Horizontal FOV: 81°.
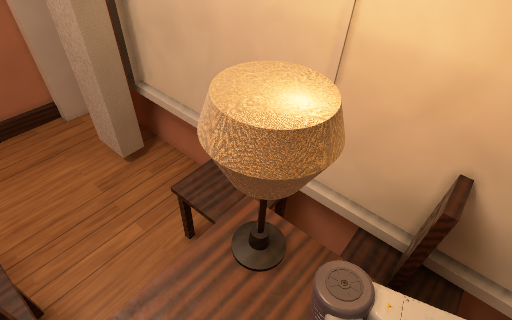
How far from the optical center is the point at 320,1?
1022mm

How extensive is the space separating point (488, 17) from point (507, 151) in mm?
393

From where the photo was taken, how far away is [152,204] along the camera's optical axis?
6.593 ft

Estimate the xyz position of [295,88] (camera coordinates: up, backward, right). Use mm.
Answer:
(144, -605, 79)

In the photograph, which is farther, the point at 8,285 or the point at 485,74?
the point at 8,285

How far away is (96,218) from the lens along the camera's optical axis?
190.7 cm

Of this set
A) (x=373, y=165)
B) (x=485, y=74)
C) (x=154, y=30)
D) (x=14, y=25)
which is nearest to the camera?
(x=485, y=74)

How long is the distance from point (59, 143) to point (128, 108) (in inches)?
32.41

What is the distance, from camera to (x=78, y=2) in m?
1.51

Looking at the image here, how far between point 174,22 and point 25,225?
4.980 ft

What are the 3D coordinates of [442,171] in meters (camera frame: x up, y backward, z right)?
(-0.040, -1.053, 0.653)

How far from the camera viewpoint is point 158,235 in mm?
1841

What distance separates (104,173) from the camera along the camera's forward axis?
7.188 ft

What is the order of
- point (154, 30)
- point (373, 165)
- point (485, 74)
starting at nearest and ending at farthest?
point (485, 74) < point (373, 165) < point (154, 30)

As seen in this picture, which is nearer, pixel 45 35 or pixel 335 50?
pixel 335 50

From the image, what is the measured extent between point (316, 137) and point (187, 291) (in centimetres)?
62.4

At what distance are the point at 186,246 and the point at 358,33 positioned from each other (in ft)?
4.74

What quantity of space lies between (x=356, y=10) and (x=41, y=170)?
7.563ft

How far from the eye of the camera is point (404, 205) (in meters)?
1.23

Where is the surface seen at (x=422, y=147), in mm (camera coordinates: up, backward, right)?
(44, -1055, 584)

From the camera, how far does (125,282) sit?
1621mm

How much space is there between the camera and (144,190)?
6.869 feet

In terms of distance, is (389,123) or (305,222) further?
(305,222)
